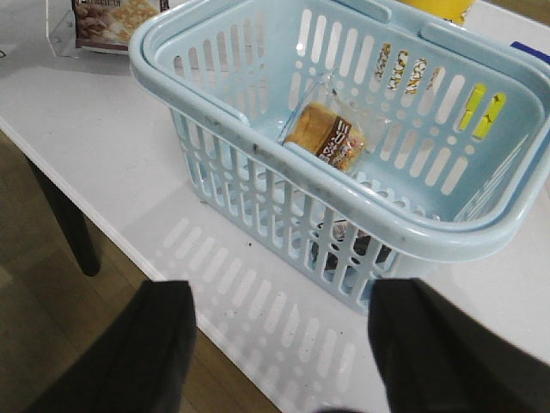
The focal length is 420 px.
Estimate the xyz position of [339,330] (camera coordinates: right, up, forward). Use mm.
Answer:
(62, -123, 390)

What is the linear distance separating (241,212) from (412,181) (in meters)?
0.20

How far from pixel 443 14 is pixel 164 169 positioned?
379 mm

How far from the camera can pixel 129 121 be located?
55.2cm

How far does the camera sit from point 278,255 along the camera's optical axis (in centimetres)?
43.3

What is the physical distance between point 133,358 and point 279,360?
1.032 feet

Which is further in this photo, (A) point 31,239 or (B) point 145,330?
(A) point 31,239

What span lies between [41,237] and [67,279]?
191mm

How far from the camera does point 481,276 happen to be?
43.3cm

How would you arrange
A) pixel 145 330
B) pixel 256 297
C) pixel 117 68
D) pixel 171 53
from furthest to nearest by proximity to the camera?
pixel 117 68 > pixel 256 297 > pixel 171 53 > pixel 145 330

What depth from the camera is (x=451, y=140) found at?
0.43 meters

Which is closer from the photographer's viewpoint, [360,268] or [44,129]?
[360,268]

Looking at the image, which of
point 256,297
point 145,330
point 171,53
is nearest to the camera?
point 145,330

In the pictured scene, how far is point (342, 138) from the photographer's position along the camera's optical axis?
435mm

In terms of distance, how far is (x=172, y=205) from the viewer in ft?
1.54

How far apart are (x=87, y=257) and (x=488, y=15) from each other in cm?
110.0

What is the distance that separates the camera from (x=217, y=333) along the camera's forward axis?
1.260 feet

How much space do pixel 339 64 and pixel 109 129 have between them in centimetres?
29.7

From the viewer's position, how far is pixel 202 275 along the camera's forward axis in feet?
1.37

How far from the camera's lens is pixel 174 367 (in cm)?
8.8

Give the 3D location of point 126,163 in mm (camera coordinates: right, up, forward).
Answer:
(-173, 40, 506)

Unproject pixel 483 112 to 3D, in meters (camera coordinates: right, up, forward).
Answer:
(0.190, 0.076, 0.383)

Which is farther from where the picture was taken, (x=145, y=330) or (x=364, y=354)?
(x=364, y=354)
